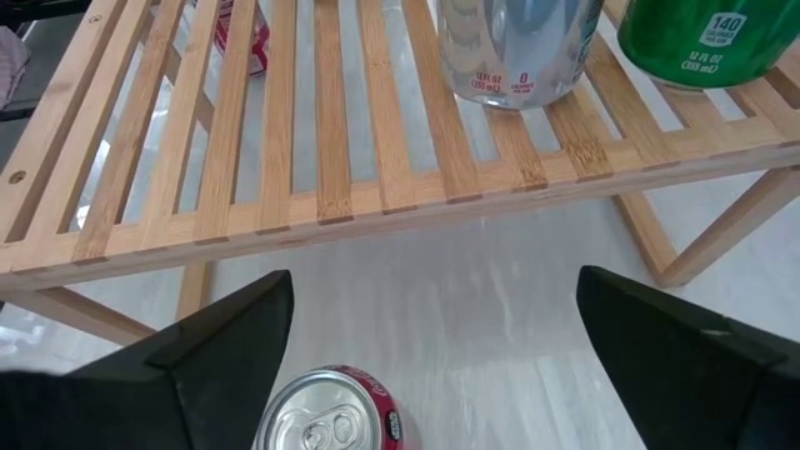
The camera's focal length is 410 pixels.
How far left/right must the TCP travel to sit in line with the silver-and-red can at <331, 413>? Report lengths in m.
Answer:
0.039m to the left.
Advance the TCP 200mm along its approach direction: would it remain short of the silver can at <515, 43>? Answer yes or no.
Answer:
No.
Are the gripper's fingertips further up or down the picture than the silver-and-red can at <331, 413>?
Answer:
Up.
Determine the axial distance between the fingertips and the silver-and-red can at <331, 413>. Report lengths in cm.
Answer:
3.6cm.
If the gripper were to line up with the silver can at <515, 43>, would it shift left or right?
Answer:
Right.
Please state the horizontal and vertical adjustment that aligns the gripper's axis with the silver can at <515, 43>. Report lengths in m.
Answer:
0.033m to the right, then 0.066m up.
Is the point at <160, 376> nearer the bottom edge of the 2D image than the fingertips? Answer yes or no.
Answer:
Yes.
